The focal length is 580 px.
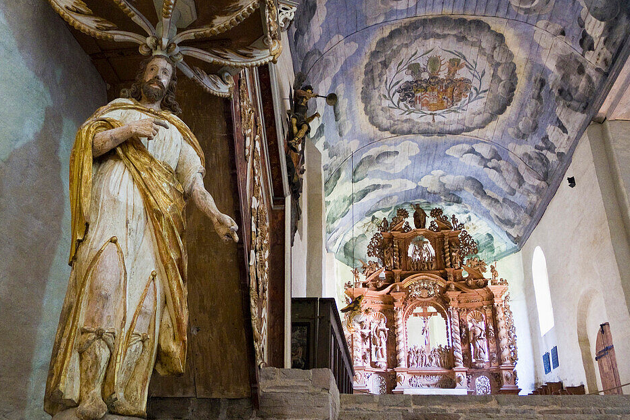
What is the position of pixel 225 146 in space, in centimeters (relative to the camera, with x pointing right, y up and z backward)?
(-49, 35, -316)

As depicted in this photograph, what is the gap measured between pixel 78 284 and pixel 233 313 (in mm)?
1324

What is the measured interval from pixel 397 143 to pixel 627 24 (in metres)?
6.12

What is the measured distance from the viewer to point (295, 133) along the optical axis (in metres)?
6.90

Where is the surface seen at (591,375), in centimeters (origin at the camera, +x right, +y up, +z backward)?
(522, -312, -1083)

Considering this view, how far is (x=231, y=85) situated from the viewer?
3.07 metres

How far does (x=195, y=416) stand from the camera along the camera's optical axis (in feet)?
11.1

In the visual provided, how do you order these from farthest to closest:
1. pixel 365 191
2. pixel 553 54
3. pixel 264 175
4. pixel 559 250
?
pixel 365 191
pixel 559 250
pixel 553 54
pixel 264 175

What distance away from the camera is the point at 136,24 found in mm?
2851

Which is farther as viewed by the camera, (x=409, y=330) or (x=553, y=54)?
(x=409, y=330)

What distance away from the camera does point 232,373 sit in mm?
3366

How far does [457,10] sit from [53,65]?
8365mm

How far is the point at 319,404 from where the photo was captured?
3.46m

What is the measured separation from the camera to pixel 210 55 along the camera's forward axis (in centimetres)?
291

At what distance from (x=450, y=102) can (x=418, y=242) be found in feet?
16.0

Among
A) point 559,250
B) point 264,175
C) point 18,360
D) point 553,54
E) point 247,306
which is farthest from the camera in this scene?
point 559,250

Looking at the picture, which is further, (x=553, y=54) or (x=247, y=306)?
(x=553, y=54)

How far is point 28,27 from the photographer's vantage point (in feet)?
8.77

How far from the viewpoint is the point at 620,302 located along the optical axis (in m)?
8.65

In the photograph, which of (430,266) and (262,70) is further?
(430,266)

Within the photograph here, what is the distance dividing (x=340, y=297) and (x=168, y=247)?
1468 cm

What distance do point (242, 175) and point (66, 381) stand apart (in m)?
1.65

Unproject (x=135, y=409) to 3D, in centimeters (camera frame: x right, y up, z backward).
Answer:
(-65, -72, -208)
